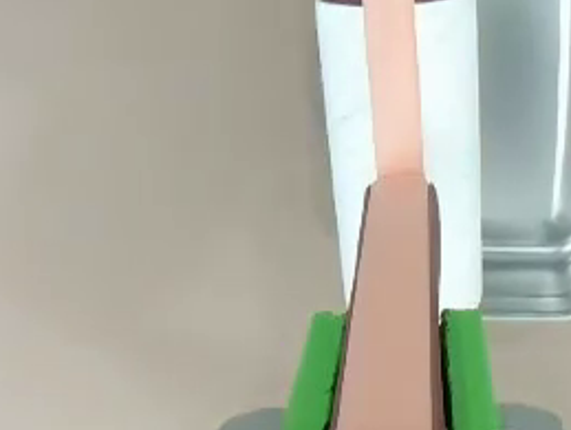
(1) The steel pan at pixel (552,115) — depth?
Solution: 37.3 cm
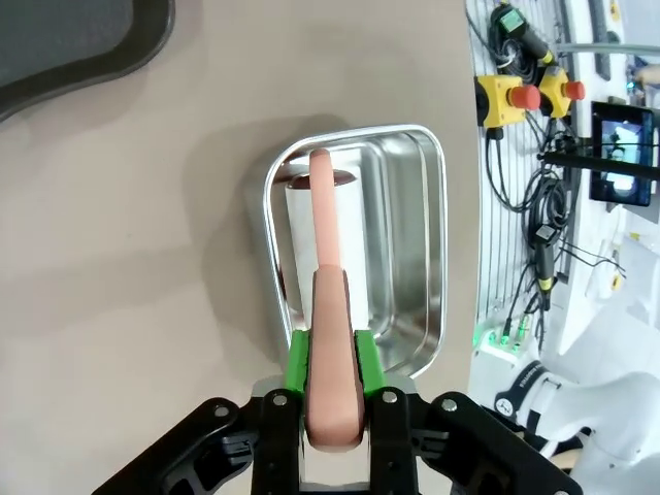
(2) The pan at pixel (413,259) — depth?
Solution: 28.2 cm
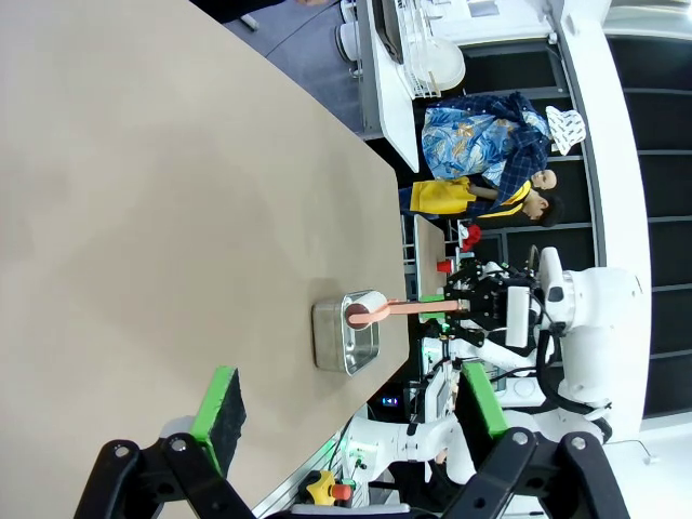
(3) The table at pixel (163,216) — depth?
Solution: 32.9 cm
